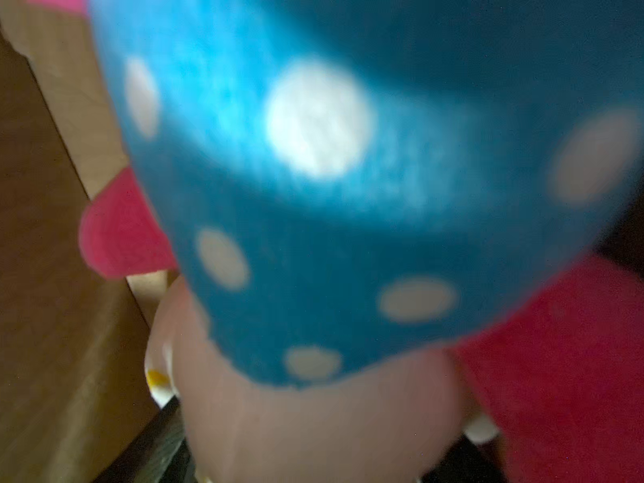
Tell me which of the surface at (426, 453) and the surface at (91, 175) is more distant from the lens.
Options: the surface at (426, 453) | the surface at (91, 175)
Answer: the surface at (91, 175)
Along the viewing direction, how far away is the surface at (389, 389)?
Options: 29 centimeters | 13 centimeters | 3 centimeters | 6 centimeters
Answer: 6 centimeters
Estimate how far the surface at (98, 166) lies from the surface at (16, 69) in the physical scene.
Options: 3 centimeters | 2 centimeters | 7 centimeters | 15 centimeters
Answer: 3 centimeters
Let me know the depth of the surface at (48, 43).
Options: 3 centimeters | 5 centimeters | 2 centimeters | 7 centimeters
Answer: 7 centimeters
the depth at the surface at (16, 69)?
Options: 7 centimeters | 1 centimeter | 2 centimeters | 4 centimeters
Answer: 7 centimeters
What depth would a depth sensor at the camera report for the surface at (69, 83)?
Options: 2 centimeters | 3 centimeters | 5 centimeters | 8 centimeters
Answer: 8 centimeters
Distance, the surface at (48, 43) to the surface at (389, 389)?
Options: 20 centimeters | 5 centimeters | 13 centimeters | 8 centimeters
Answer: 13 centimeters
